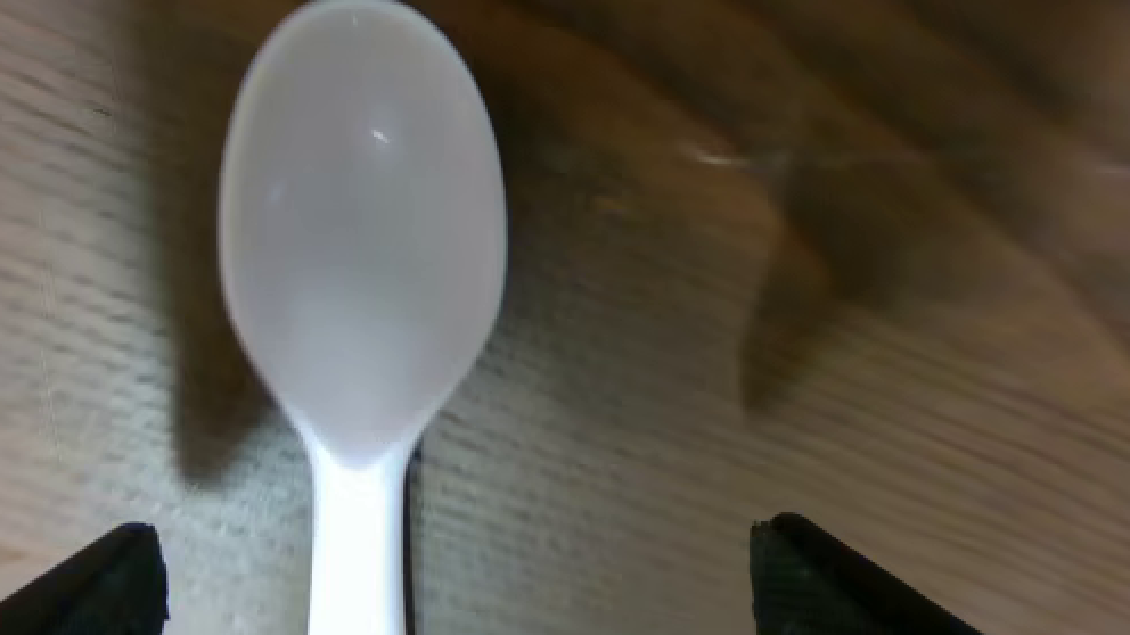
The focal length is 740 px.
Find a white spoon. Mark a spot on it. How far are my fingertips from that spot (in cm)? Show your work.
Where the fingertips would meet: pixel (475, 554), depth ≈ 9.5 cm
White spoon: pixel (363, 201), depth ≈ 8.4 cm
Forward = object depth - fingertip depth = 8.4 - 9.5 = -1.1 cm
Right of the fingertips ≈ -1.3 cm
Down from the fingertips ≈ -4.4 cm
Total distance = √(forward² + right² + down²) = √((-1.1)² + (-1.3)² + (-4.4)²) = 4.7 cm
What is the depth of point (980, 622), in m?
0.13
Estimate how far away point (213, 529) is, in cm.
11.5
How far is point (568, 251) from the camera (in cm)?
9.6
